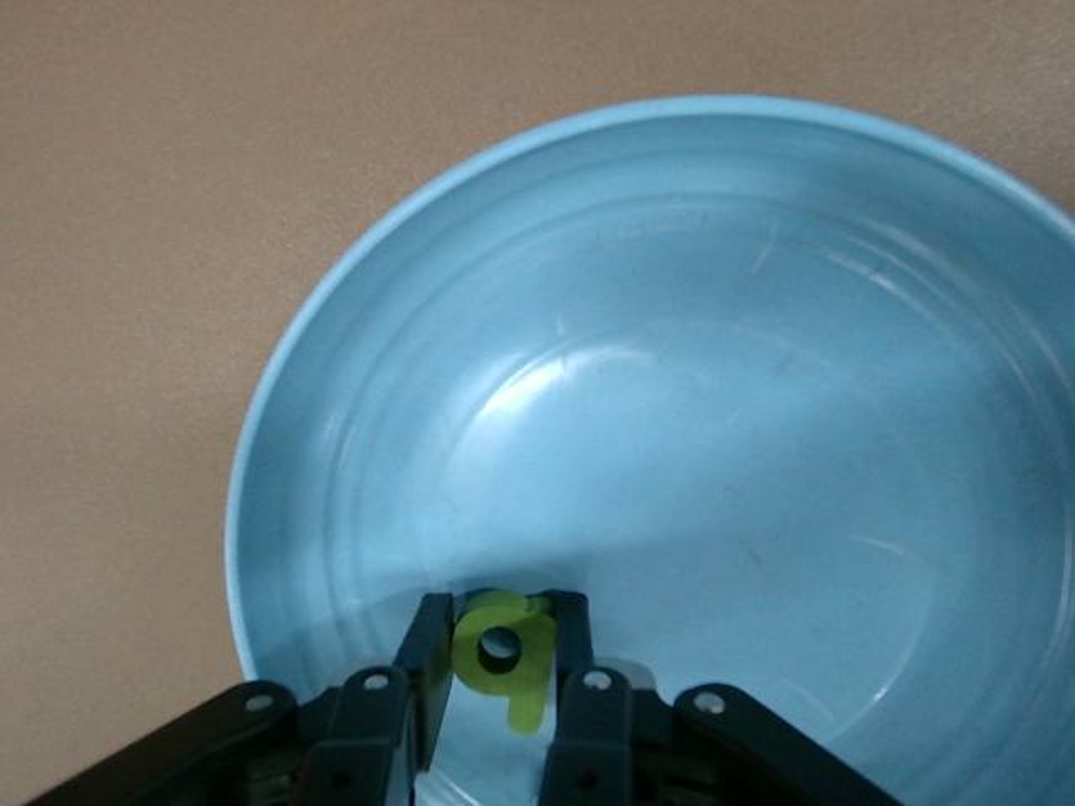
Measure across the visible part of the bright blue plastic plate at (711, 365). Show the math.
Real size ≈ 12.6 cm
Edge pixels: (648, 665), (749, 98)
Size in pixels = √((749 − 648)² + (665 − 98)²) = 576 px
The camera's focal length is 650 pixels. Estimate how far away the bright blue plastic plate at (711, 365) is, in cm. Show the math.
Depth = focal length × real size / size in pixels = 650 × 12.6 / 576 = 14.2 cm
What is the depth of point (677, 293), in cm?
14.1
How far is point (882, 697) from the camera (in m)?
0.153
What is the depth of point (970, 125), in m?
0.133
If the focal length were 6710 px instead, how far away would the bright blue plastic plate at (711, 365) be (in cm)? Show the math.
Depth = focal length × real size / size in pixels = 6710 × 12.6 / 576 = 146.8 cm
